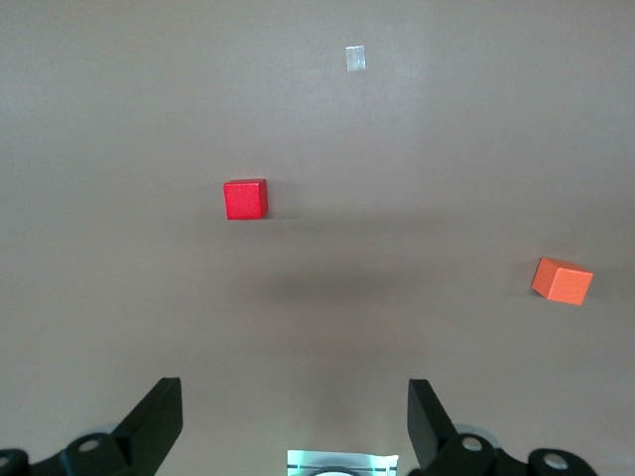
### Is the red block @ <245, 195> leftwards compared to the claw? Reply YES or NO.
YES

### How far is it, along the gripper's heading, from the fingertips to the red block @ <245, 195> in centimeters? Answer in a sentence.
It's 35.9 cm.

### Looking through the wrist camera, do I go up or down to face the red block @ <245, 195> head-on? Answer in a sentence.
Go up.

